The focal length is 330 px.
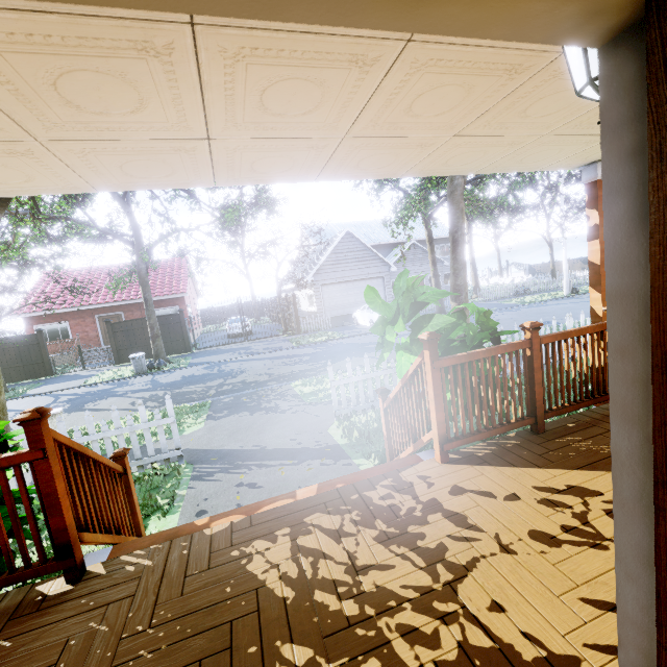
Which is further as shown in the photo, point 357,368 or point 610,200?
point 357,368

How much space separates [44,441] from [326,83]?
2.74 metres

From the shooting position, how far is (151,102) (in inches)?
72.3

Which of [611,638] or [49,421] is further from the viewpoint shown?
[49,421]

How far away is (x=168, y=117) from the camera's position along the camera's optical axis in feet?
6.55

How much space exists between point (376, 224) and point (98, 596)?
3795cm

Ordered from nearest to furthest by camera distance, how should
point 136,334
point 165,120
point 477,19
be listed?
point 477,19, point 165,120, point 136,334

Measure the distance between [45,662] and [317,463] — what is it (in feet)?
11.2

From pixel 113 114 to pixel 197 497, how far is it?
14.1 ft

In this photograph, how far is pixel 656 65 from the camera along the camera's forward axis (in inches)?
24.6

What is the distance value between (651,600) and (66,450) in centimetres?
315

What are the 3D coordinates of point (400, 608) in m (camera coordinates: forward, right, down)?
(1.71, 0.35, 1.41)

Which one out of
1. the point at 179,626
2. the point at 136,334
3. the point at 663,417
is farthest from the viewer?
the point at 136,334

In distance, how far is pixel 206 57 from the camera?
1.56m

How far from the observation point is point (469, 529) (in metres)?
2.16

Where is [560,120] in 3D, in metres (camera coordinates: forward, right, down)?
(2.85, 1.93, -1.82)

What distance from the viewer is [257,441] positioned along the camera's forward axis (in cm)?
611

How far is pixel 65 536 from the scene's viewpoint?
216 centimetres

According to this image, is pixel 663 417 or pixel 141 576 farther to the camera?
pixel 141 576

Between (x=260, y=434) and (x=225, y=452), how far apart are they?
79cm

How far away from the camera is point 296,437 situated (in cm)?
602

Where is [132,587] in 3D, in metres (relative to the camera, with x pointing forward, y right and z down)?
(2.09, -1.25, 1.59)

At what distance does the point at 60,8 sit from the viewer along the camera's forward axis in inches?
48.1
